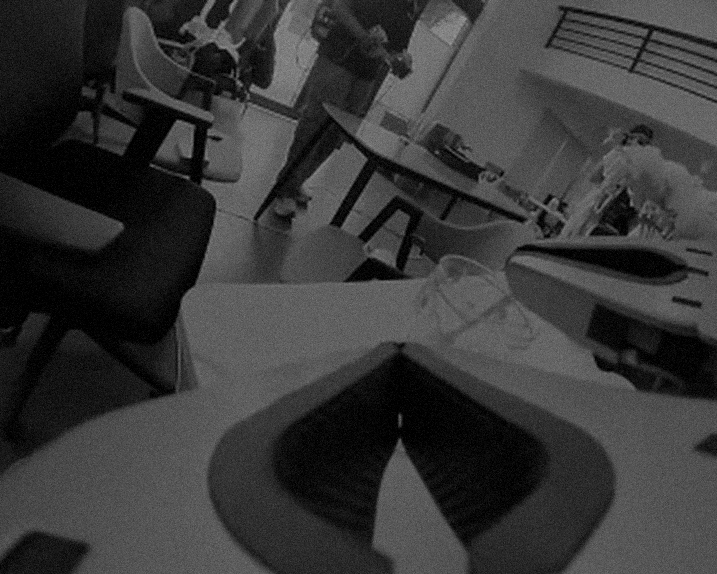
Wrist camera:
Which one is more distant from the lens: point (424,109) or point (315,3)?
point (424,109)

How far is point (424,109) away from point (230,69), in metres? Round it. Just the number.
2.8

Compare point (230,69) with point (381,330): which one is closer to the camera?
point (381,330)

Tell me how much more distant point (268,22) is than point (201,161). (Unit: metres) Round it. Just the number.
1.6

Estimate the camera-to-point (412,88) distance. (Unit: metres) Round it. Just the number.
4.0

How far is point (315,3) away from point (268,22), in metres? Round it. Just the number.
0.8

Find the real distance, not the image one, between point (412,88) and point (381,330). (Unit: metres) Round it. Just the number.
4.7

